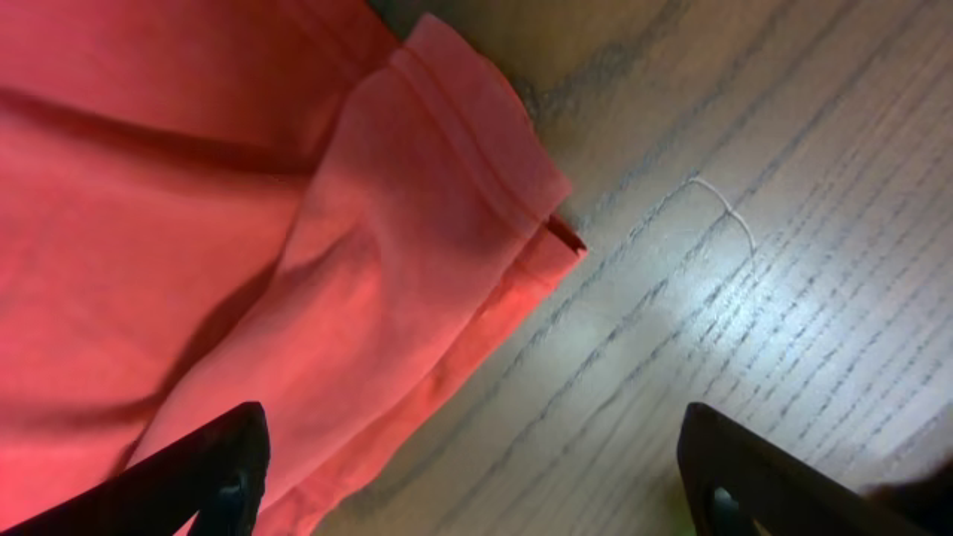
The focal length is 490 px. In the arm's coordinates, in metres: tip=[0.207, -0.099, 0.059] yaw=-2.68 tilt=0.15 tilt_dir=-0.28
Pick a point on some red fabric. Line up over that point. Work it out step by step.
Red fabric: pixel (286, 244)
Going straight down, the gripper lands at: (497, 296)
Offset right in the picture ≈ -0.074 m
Offset up in the picture ≈ 0.015 m
Picture right, in the arm's axes = (cos(yaw), sin(yaw)) = (cos(-2.68), sin(-2.68)) = (-0.895, -0.445)
Picture up, in the arm's axes = (-sin(yaw), cos(yaw)) = (0.445, -0.895)
Move = offset right × picture right + offset up × picture up = -0.074 × (-0.895, -0.445) + 0.015 × (0.445, -0.895) = (0.073, 0.020) m
New position = tip + move = (0.207, -0.099) + (0.073, 0.020) = (0.280, -0.079) m
Distance to move = √(0.073² + 0.020²) = 0.076 m
Already lined up (within 0.02 m)? 0.076 ≥ 0.02, so no
